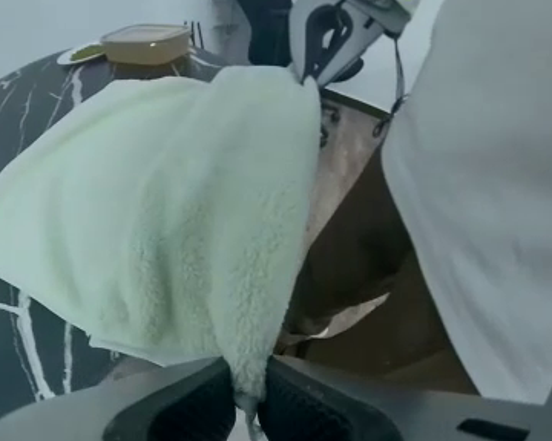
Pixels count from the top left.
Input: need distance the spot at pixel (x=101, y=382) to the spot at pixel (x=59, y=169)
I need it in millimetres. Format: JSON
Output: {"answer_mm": 184}
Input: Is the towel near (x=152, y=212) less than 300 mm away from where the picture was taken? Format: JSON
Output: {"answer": true}
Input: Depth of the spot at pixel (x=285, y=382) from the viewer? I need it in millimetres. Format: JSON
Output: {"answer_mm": 76}
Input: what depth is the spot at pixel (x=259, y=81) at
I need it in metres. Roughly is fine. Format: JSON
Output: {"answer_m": 0.23}
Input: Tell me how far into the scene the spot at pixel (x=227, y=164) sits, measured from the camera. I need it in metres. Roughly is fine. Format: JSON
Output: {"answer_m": 0.16}
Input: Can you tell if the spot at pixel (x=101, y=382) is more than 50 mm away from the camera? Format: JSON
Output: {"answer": true}
